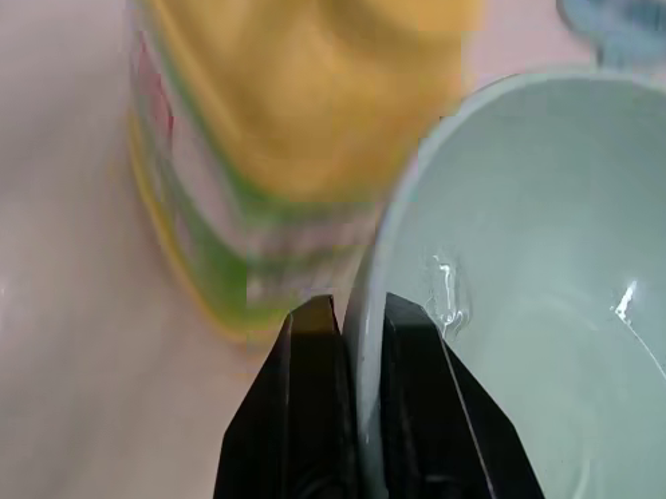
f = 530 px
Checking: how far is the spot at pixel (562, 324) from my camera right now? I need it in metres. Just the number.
0.142
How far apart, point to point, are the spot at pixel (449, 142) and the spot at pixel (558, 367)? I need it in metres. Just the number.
0.079
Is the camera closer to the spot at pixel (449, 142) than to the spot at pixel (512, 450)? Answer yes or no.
no
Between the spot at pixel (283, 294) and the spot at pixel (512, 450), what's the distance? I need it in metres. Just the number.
0.118
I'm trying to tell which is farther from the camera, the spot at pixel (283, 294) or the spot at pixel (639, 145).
spot at pixel (283, 294)
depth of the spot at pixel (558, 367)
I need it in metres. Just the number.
0.139
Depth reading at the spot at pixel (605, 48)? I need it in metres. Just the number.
0.419
